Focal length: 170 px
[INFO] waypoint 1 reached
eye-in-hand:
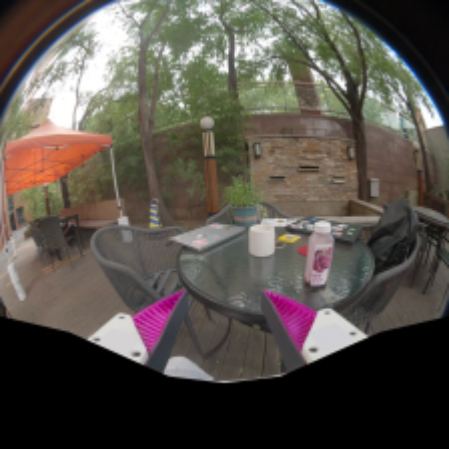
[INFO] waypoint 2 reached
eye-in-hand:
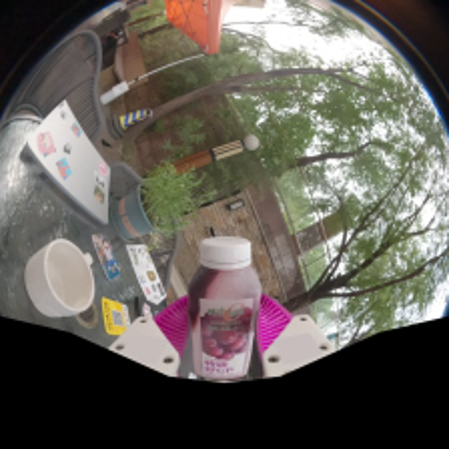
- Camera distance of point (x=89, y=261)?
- about 19 cm
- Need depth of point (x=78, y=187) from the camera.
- about 27 cm
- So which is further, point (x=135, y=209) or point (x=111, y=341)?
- point (x=135, y=209)
